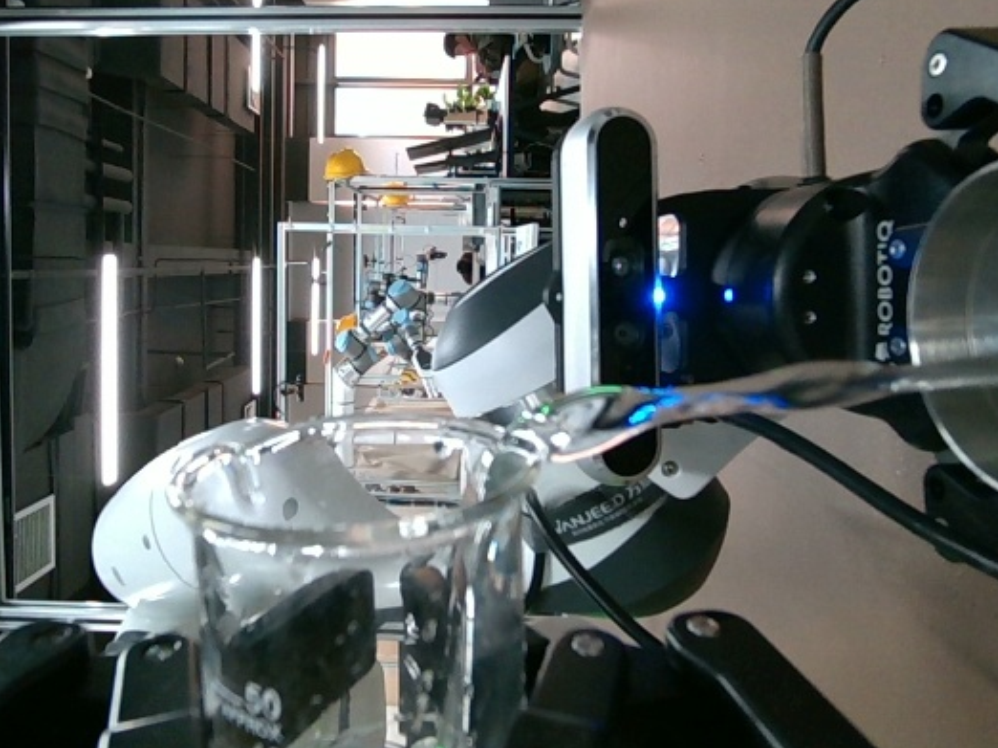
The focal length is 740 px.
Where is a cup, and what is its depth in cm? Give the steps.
Location: (358, 538)
Opposite edges: (199, 587), (522, 587)
Apparent size = 522 − 199 = 323 px
Physical size ≈ 4.8 cm
Distance from the camera = focal length × physical size / apparent size = 740 × 4.8 / 323 = 11.0 cm
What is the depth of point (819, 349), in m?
0.177
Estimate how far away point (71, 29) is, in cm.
135.1
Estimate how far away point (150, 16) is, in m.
1.348
